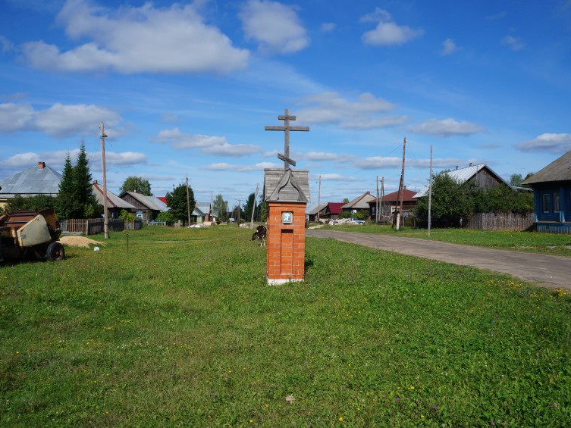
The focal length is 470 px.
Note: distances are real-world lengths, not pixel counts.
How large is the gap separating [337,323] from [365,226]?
48066 millimetres

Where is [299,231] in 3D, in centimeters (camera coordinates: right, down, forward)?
(38, 46, 1238)

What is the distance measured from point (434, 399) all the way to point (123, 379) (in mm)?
3863

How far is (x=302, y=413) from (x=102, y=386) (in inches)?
99.7

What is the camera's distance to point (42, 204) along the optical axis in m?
42.1

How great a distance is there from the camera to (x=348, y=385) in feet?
19.0

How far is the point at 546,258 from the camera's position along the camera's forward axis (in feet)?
51.0

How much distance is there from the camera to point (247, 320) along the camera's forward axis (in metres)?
9.00

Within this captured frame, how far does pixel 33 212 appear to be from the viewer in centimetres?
1777

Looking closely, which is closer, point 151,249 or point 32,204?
point 151,249

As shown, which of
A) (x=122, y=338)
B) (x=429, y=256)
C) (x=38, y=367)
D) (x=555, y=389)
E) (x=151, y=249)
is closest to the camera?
(x=555, y=389)

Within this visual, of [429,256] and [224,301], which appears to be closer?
[224,301]

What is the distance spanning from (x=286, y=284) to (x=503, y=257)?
8.61m

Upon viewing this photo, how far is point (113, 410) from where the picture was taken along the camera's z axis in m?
5.12

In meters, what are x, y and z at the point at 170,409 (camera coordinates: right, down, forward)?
(-1.29, 2.19, 5.17)

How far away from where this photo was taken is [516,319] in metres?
7.20

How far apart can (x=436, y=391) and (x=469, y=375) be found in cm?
54

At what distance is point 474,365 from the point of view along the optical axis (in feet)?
19.1

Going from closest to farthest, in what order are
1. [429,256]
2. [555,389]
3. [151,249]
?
1. [555,389]
2. [429,256]
3. [151,249]

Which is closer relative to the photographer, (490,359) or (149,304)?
(490,359)

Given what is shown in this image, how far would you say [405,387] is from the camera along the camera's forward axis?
18.2ft

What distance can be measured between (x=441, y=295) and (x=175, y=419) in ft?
19.9

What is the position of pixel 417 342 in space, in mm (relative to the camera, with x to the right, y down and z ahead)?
(1911, 1871, 6811)
